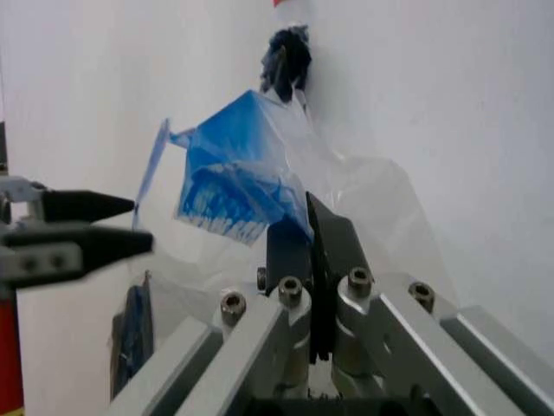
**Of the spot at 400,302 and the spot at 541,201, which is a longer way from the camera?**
spot at 541,201

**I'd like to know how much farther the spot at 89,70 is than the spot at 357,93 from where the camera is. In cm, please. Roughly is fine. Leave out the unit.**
23

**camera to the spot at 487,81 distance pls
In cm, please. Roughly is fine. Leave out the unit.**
25

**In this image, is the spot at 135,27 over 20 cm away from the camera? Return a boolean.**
True

